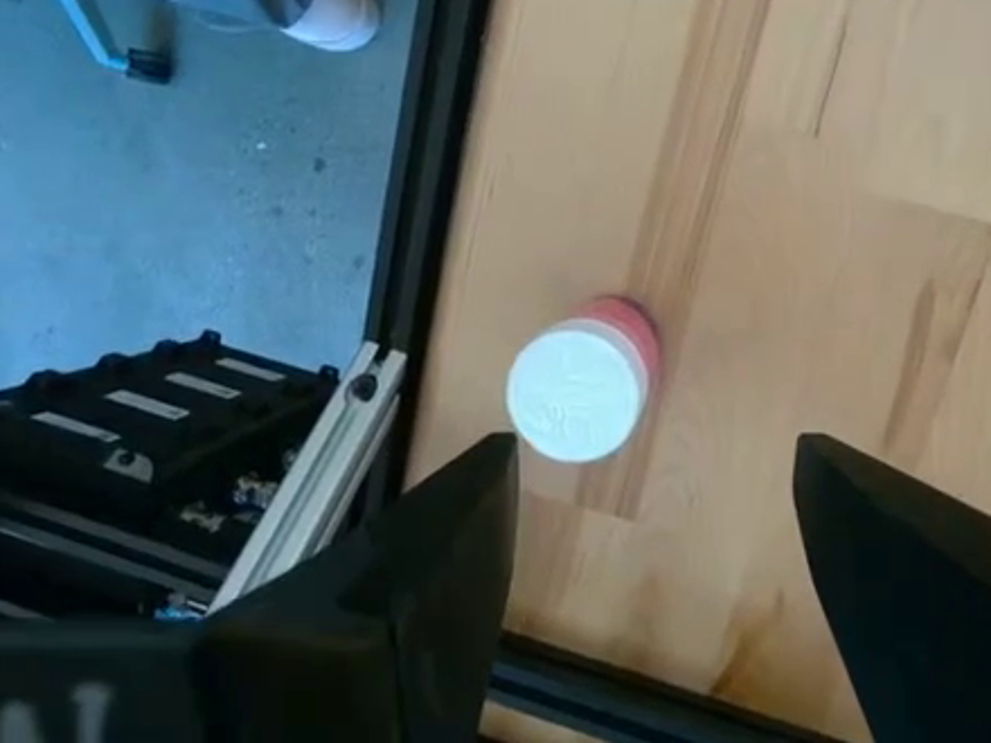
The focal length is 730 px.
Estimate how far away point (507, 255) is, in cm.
28.7
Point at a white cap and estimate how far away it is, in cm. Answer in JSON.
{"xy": [575, 374], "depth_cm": 20.4}
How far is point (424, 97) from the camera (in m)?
0.275
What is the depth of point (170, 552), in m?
0.309
